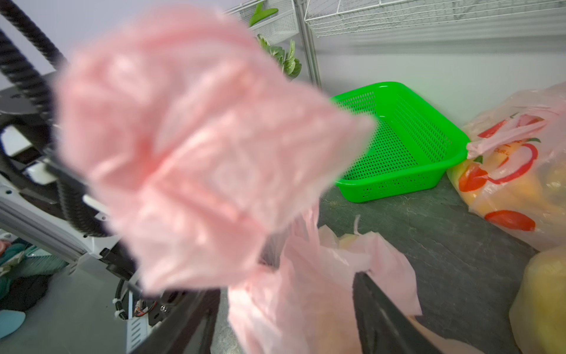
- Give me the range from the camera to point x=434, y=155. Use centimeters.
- 42.7 centimetres
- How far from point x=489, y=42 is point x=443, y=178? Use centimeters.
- 26.8 centimetres
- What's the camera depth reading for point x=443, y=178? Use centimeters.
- 42.3 centimetres
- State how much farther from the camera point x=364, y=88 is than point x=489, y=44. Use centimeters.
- 20.6 centimetres
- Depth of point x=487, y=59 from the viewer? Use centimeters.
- 41.2 centimetres
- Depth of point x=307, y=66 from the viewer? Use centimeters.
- 81.2 centimetres
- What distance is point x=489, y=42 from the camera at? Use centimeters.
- 39.8 centimetres
